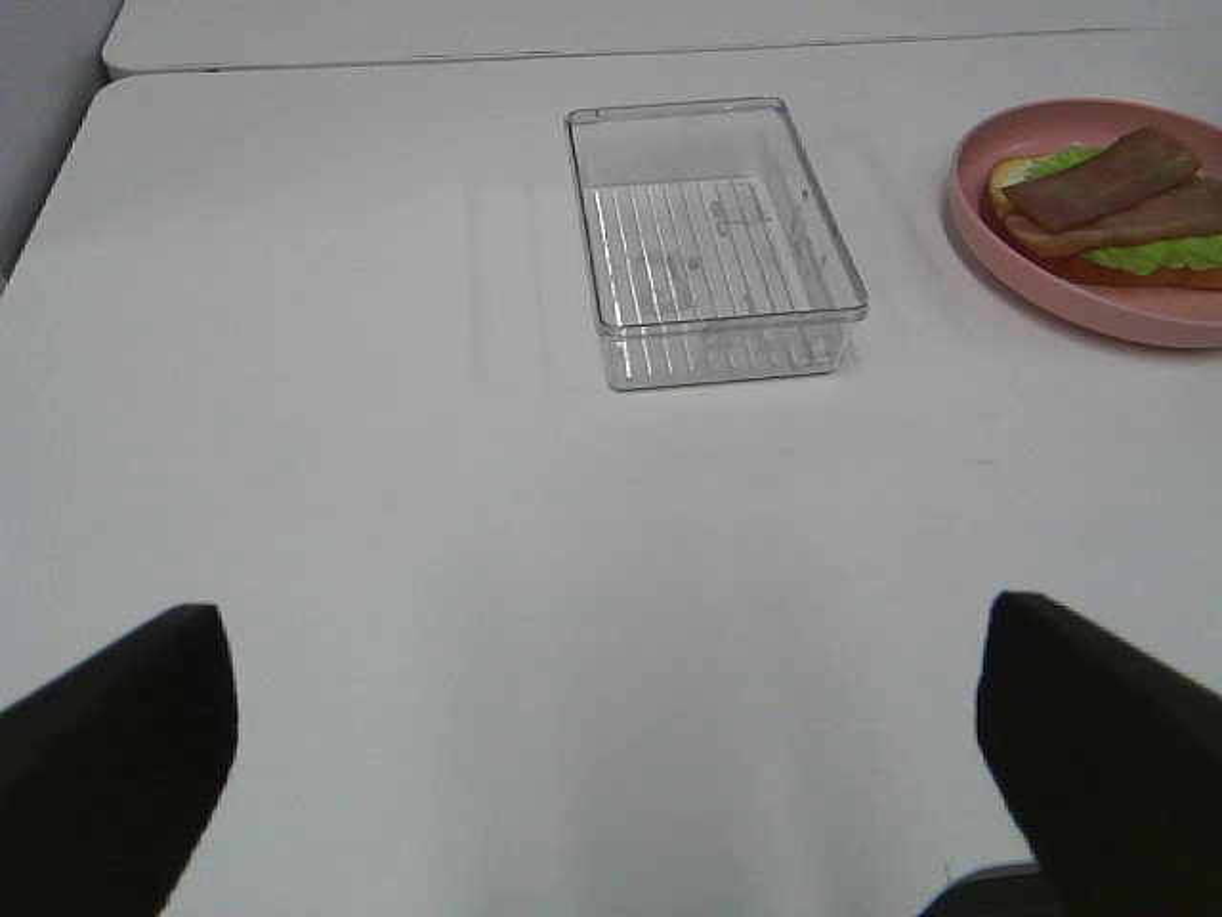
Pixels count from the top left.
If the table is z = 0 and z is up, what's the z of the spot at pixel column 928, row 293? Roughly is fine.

0 centimetres.

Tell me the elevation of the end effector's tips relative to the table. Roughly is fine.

25 centimetres.

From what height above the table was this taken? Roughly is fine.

36 centimetres.

